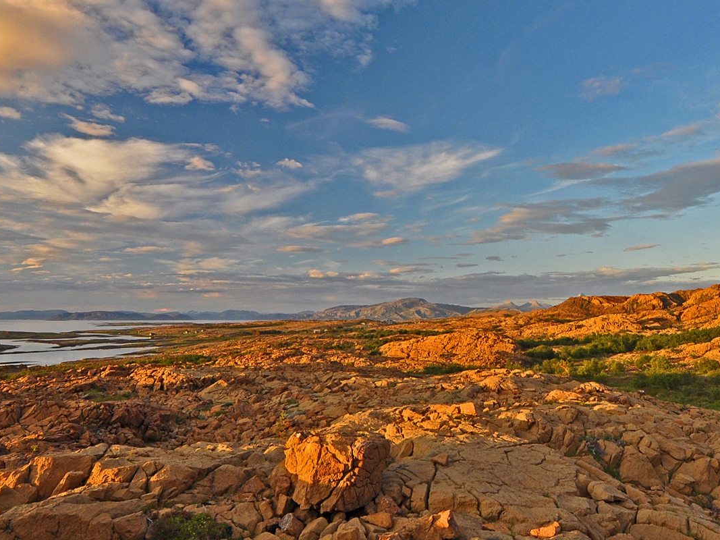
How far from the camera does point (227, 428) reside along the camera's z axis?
1671 centimetres

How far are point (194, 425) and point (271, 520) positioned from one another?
1122 centimetres

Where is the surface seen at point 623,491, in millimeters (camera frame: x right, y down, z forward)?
(4975, 4175, 8181)

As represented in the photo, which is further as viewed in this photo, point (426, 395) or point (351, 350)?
point (351, 350)

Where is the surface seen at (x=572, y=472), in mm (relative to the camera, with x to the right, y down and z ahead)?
(4142, 3908, 8550)

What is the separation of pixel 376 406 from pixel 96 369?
3410 centimetres

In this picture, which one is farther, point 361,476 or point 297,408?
point 297,408

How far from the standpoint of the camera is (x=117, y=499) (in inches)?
316

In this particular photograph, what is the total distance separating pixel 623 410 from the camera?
43.9 ft

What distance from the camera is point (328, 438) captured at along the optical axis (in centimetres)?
818

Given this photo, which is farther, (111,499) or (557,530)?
(111,499)

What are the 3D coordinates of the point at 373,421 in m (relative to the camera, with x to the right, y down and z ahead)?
(0.51, 4.29, 13.37)

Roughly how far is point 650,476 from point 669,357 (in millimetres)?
27538

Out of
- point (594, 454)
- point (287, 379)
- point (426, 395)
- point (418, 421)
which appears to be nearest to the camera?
point (594, 454)

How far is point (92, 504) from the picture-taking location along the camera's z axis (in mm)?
7690

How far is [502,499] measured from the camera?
298 inches

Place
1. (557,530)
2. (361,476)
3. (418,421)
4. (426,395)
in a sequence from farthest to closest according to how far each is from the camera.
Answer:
1. (426,395)
2. (418,421)
3. (361,476)
4. (557,530)

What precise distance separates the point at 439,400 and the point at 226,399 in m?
10.3

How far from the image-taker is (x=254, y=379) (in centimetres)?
2730

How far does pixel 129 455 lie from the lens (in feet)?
31.6

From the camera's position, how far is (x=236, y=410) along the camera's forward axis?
18900mm

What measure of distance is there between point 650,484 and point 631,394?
9892 millimetres

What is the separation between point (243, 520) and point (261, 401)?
550 inches
